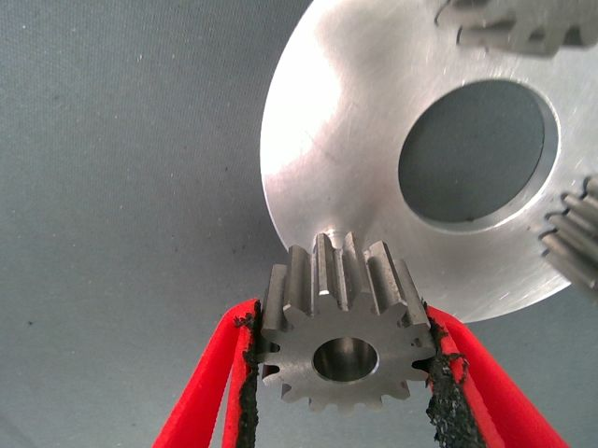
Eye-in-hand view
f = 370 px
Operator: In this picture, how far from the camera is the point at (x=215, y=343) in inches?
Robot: approx. 3.0 in
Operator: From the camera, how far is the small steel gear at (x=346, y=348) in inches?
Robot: approx. 3.7 in
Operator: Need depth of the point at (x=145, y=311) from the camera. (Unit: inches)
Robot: approx. 6.0 in
